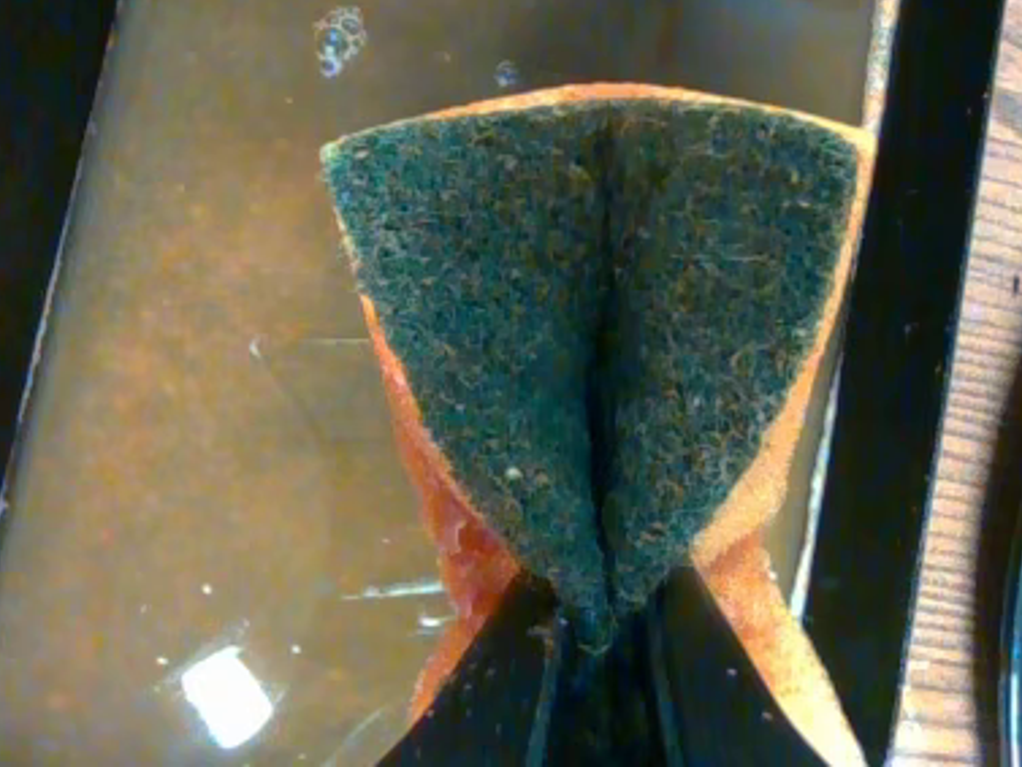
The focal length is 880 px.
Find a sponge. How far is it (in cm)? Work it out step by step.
Location: (600, 229)
Edges: (586, 646), (599, 85)
Apparent size = √((599 − 586)² + (646 − 85)²) = 561 px
Physical size ≈ 5.7 cm
Depth = focal length × physical size / apparent size = 880 × 5.7 / 561 = 8.9 cm
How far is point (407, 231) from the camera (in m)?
0.09
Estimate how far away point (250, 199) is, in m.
0.19
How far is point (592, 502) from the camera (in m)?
0.08
